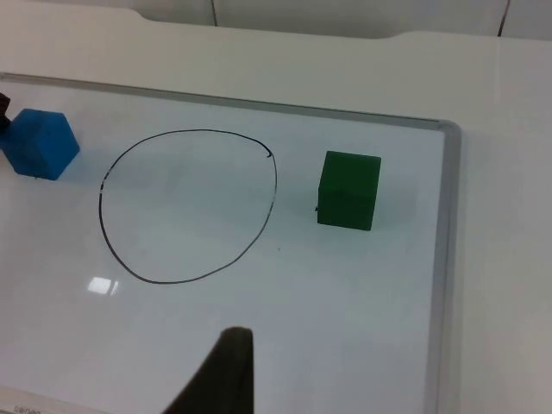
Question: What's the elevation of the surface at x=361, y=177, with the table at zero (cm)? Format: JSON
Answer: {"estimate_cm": 5}

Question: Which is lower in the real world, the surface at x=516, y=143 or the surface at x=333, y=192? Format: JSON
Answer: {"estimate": "surface at x=516, y=143"}

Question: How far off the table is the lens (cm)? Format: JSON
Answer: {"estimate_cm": 37}

